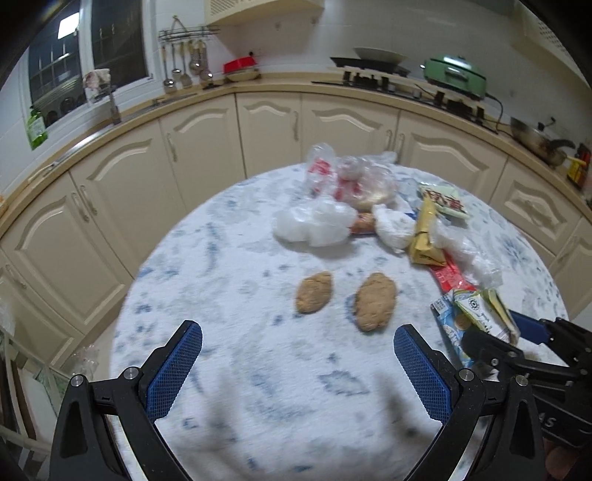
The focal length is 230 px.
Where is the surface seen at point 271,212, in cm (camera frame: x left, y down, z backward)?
(3.8, -6.9, -34.3)

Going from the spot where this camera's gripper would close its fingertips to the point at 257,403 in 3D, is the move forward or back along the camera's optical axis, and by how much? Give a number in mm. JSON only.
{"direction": "forward", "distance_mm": 41}

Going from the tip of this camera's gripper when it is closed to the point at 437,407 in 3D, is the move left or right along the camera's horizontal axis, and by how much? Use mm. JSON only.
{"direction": "right", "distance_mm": 53}

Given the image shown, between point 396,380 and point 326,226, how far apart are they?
0.185 meters

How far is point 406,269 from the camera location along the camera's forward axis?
269 mm

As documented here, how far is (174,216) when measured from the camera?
3.313ft

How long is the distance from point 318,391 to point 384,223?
0.213m

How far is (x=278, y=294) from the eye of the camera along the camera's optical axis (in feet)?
0.824

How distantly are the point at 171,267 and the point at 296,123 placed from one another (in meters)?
0.881

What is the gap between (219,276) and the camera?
0.872 feet

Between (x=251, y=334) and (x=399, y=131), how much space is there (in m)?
0.817

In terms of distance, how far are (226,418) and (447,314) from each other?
9.15 inches

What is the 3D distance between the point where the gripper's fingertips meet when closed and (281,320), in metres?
0.104

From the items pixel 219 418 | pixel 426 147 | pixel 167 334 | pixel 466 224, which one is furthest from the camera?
pixel 426 147

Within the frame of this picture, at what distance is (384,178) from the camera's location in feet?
1.055

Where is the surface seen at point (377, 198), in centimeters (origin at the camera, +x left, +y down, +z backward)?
(-11.7, -8.6, -32.0)

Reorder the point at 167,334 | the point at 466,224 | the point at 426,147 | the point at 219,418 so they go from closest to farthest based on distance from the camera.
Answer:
the point at 219,418 → the point at 167,334 → the point at 466,224 → the point at 426,147

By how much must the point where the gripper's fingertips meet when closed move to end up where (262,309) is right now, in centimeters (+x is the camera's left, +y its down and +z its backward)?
(3.6, 1.7, -10.8)

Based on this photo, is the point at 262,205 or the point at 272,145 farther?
the point at 272,145

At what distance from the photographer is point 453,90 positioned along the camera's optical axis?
53.3 cm

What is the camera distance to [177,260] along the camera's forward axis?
10.98 inches

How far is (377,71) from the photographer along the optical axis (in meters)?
0.657

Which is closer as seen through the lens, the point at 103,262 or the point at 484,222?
the point at 484,222

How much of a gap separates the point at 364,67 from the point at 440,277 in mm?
886

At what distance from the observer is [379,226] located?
0.941 feet

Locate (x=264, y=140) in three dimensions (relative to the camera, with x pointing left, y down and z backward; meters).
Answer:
(0.160, -0.583, -1.054)

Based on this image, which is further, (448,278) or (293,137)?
(293,137)
